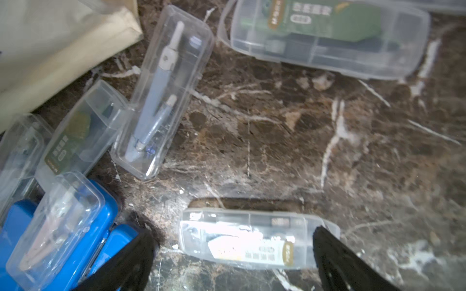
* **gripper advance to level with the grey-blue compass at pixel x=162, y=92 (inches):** 3.3
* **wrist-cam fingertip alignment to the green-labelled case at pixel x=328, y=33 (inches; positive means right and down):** 2.5, -4.0
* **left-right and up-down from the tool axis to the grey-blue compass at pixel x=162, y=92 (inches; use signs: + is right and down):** -2.5, -2.4
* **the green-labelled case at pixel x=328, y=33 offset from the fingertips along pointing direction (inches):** 2.7
